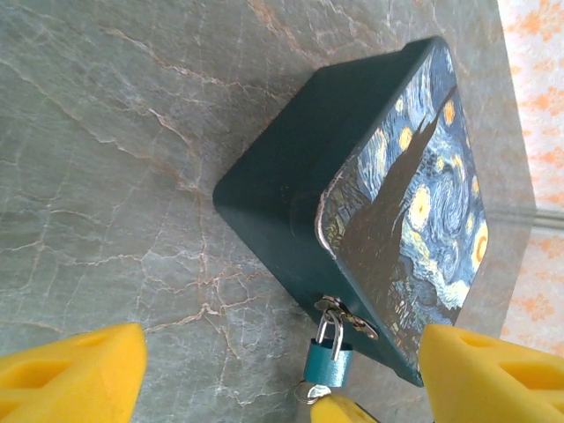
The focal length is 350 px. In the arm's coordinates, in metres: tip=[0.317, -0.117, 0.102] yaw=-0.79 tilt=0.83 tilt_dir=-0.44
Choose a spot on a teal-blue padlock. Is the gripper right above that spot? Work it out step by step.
Teal-blue padlock: at (330, 356)
Where the gripper would land: (139, 263)
Gap right in the image ≈ 0.084 m
Gap up in the image ≈ -0.067 m
Image right, in the arm's axes = (cos(yaw), sin(yaw)) = (cos(-0.79), sin(-0.79)) = (0.704, -0.710)
Image up, in the arm's axes = (-sin(yaw), cos(yaw)) = (0.710, 0.704)
Move = gap right * image right + gap up * image up = 0.084 * (0.704, -0.710) + (-0.067) * (0.710, 0.704) = (0.012, -0.107) m
Goal = tip + move = (0.317, -0.117) + (0.012, -0.107) = (0.329, -0.224) m
Length of the move = sqrt(0.012^2 + (-0.107)^2) = 0.108 m
Lined up (within 0.02 m)? 0.108 >= 0.02, so no
